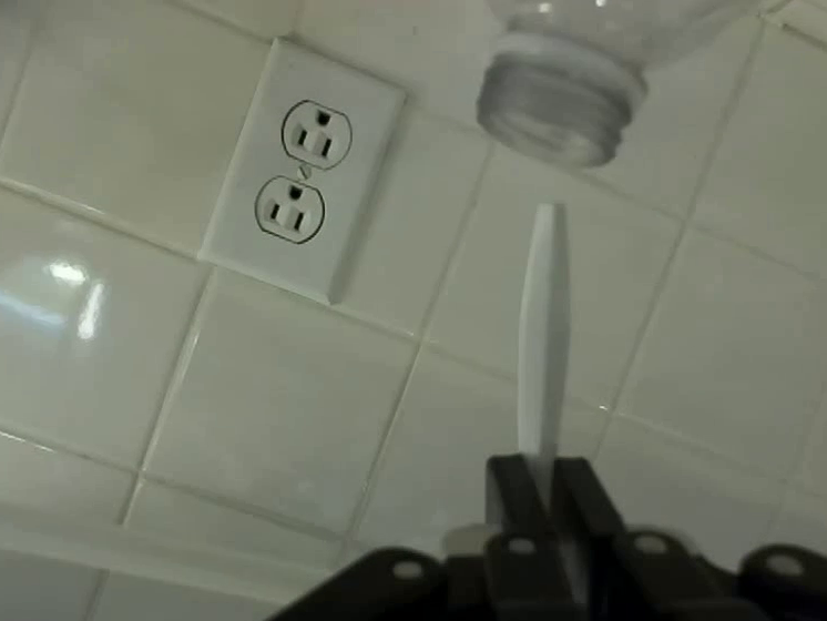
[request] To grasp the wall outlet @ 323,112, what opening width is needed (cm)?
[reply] about 6.7 cm
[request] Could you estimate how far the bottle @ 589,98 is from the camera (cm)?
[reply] about 13.0 cm
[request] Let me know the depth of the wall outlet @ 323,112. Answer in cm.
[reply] about 39.7 cm
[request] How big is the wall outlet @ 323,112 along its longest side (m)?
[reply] about 0.111 m
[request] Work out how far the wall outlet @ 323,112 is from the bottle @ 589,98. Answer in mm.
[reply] about 291 mm
